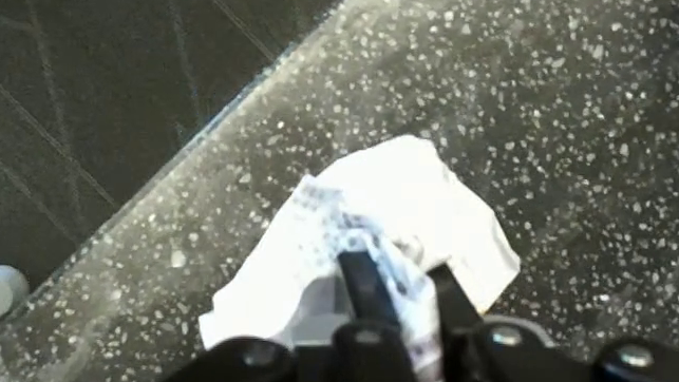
**Question:** Compute the depth of the crumpled white paper wad at 418,196 in camera coordinates. Measure in centimeters. Answer in JSON.
**Answer:** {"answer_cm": 17.1}

**Question:** Estimate depth: the surface at 60,314. Measure in centimeters. Answer in JSON.
**Answer:** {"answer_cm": 23.8}

**Question:** Estimate the camera's range to the surface at 137,171. Measure in centimeters. Answer in JSON.
**Answer:** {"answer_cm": 108.8}

**Question:** Out of the surface at 118,330 and the surface at 470,206, which one is the farther away? Answer in JSON.
**Answer:** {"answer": "surface at 118,330"}

**Question:** does the surface at 532,176 exceed 10 cm in distance from the camera
Answer in JSON.
**Answer:** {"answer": true}

**Question:** how far away is the crumpled white paper wad at 418,196 from the surface at 470,206
Measure in centimeters. Answer in JSON.
**Answer:** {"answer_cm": 1.3}

**Question:** How far does the surface at 137,171 sit from the surface at 639,240? Measure in centimeters. Answer in JSON.
**Answer:** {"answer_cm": 91.8}

